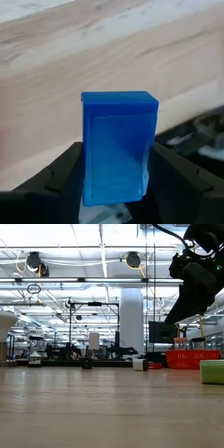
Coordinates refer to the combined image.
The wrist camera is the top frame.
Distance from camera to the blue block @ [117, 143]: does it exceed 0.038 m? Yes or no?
yes
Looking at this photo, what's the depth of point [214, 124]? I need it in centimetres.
Point [214, 124] sits about 27.8 cm away.
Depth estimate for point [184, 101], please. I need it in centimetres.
The depth is 26.8 cm.
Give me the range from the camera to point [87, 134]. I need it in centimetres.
That's 9.0 cm.
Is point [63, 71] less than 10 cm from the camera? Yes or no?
no
